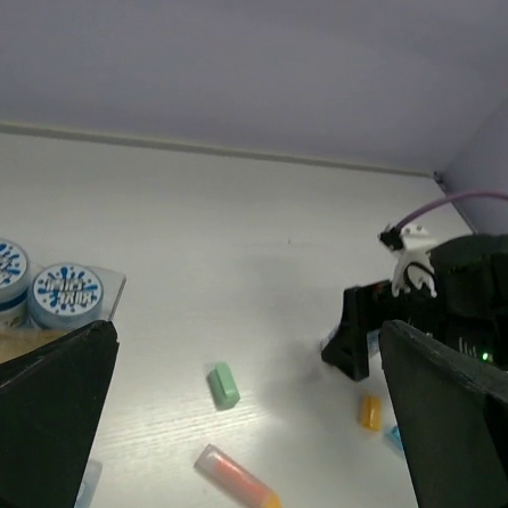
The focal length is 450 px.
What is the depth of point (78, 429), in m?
0.12
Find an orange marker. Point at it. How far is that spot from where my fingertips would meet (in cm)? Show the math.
Where the fingertips would meet: at (246, 328), depth ~ 14.9 cm
Orange marker: at (216, 464), depth ~ 42.3 cm
Ahead = object depth - fingertip depth = 42.3 - 14.9 = 27.4 cm
Right of the fingertips ~ -3.9 cm
Down from the fingertips ~ 15.9 cm
Straight-line distance = sqrt(ahead**2 + right**2 + down**2) = sqrt(27.4**2 + (-3.9)**2 + 15.9**2) = 31.9 cm
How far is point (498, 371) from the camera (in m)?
0.10
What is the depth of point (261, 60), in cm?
68.2
